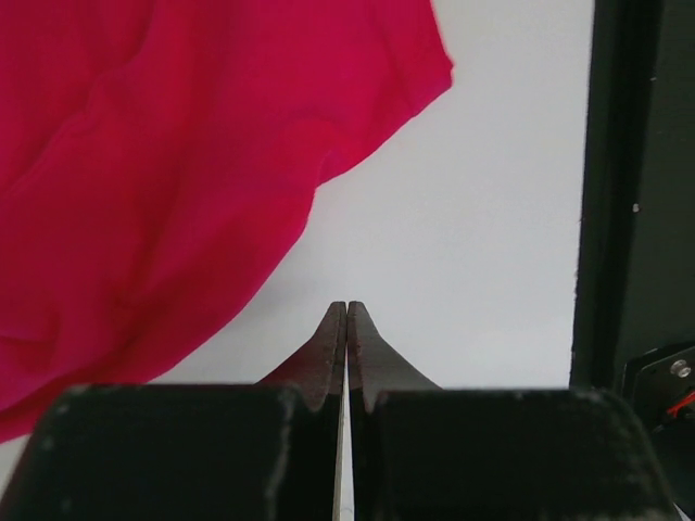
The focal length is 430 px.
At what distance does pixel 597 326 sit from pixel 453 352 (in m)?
0.12

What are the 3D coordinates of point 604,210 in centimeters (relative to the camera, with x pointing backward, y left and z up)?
(-25.6, -15.4, 3.3)

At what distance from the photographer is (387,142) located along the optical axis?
0.20m

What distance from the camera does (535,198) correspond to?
23.3 centimetres

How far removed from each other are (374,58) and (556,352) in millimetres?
235

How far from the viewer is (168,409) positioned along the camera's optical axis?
34 millimetres

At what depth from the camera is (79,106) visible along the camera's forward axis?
0.493 ft

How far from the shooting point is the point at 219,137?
6.37 inches

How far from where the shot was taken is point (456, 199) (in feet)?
0.72

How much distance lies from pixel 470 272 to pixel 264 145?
14.0 cm

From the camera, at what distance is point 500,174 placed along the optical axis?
221 millimetres

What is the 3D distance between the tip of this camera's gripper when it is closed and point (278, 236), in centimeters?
5.3

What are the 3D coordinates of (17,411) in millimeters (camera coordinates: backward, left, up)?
(-190, 151, -67)

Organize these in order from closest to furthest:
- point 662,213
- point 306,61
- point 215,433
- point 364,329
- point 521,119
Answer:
point 215,433 → point 364,329 → point 306,61 → point 521,119 → point 662,213

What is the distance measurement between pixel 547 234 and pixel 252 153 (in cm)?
17.6

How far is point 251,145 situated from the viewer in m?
0.16

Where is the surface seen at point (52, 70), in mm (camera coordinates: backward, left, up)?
(-144, 102, 66)

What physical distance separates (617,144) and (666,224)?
69 millimetres

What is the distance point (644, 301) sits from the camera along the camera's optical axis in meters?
0.29

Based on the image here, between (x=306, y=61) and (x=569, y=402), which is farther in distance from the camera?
(x=306, y=61)

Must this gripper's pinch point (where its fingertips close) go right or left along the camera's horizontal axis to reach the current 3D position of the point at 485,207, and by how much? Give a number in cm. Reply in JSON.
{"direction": "right", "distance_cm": 7.4}

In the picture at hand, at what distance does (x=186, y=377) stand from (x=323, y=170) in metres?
0.14

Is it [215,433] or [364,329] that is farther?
[364,329]

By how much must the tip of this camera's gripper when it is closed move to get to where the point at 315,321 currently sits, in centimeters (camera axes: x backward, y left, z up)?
(-8.3, 1.8, -1.4)

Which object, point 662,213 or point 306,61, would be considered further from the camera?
point 662,213

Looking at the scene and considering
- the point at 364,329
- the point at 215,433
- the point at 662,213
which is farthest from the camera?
the point at 662,213

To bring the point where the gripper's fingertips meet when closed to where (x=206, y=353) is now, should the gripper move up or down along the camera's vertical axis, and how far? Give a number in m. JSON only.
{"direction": "down", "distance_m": 0.030}
